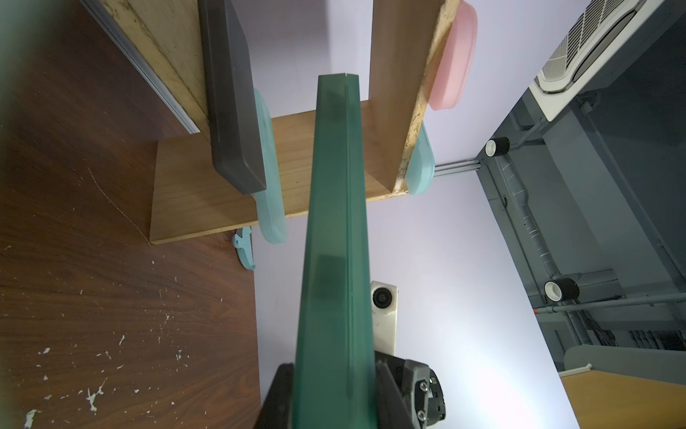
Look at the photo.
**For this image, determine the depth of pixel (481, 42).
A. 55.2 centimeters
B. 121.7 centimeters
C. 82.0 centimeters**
A.

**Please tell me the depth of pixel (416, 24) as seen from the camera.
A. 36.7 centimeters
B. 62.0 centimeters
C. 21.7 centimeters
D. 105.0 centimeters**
C.

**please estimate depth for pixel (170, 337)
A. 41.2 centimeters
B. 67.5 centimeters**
A.

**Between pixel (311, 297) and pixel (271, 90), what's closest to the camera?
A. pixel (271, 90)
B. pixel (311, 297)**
B.

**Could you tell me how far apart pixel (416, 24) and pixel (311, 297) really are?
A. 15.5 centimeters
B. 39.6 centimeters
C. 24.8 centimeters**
C.

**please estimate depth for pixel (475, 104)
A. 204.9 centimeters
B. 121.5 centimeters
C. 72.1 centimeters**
C.

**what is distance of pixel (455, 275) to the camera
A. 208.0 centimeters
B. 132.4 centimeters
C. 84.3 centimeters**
C.

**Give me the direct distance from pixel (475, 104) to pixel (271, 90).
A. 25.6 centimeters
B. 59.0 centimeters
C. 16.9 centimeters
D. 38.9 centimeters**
B.

